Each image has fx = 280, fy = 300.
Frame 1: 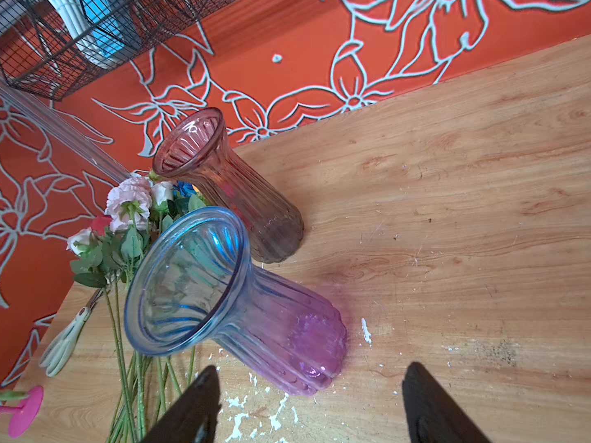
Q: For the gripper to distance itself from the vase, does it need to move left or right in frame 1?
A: Right
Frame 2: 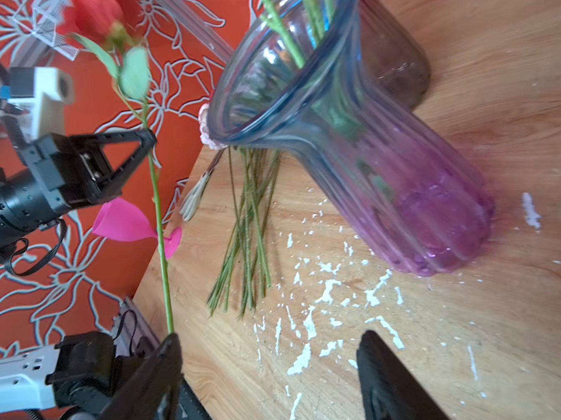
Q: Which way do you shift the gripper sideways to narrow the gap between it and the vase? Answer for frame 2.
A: Right
